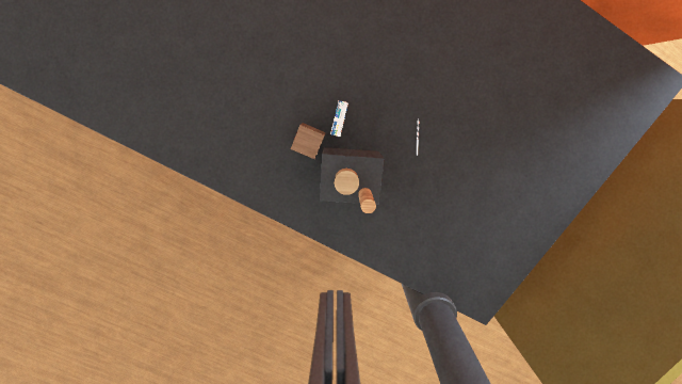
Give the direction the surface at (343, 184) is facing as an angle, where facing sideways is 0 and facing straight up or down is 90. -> ~90°
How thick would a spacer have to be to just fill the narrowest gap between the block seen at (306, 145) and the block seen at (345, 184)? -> ~0.7 centimeters
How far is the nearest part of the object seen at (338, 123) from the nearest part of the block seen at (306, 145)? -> ~1.1 centimeters
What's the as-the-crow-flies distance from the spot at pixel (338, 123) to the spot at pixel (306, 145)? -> ~6.8 centimeters
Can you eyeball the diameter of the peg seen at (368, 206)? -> ~2.2 centimeters
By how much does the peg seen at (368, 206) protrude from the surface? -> ~5.9 centimeters
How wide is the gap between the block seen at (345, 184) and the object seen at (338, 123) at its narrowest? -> ~2.8 centimeters
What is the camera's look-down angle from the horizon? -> ~73°
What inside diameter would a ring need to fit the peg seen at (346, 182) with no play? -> ~3.9 centimeters
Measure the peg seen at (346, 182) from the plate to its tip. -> ~1.8 centimeters
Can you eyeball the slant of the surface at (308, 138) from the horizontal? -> ~0°
